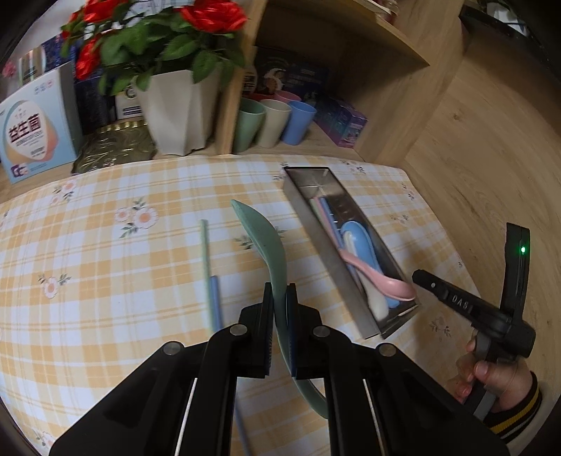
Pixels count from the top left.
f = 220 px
Q: Of the point at (289, 266) and the point at (246, 163), which one is farther from the camera?
Options: the point at (289, 266) | the point at (246, 163)
A: the point at (246, 163)
Q: i need the depth for the point at (154, 235)
Options: 13 centimeters | 24 centimeters | 44 centimeters
A: 24 centimeters
Q: The point at (215, 370) nearer to the lens than the point at (134, 176)?
Options: No | Yes
A: Yes
